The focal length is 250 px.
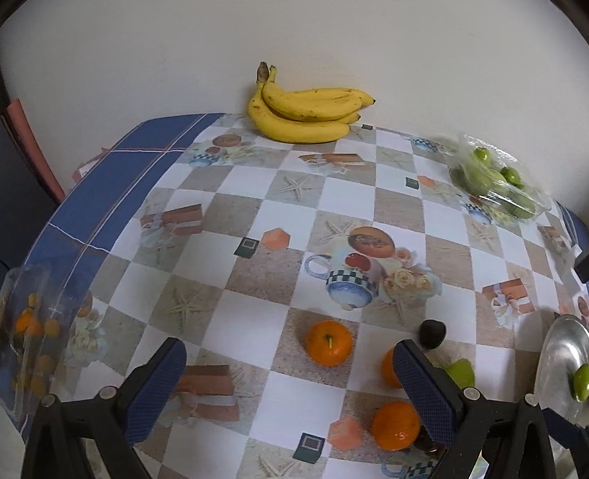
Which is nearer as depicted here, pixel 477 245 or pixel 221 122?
pixel 477 245

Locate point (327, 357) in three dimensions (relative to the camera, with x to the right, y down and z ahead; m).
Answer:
(0.025, 0.087, 0.169)

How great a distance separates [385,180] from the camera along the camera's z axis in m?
0.323

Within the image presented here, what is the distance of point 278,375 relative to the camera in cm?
18.1

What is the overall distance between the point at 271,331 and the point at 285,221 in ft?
0.407

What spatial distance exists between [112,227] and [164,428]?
0.272 meters

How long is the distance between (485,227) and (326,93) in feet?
1.048

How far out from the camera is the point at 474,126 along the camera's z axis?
1.151ft

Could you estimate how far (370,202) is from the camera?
295 mm

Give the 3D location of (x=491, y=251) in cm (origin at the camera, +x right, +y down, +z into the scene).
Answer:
(25.9, 0.8, 25.2)

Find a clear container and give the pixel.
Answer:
(28, 334)

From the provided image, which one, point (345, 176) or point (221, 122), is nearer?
point (345, 176)

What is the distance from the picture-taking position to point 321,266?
24.4 cm

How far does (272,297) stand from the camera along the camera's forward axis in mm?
225

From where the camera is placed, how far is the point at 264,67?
1.126 ft

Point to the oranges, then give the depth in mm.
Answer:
(328, 343), 172 mm

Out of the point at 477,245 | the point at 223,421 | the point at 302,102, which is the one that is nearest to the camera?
the point at 223,421

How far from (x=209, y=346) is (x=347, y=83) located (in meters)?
0.454

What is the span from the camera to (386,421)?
0.132 meters
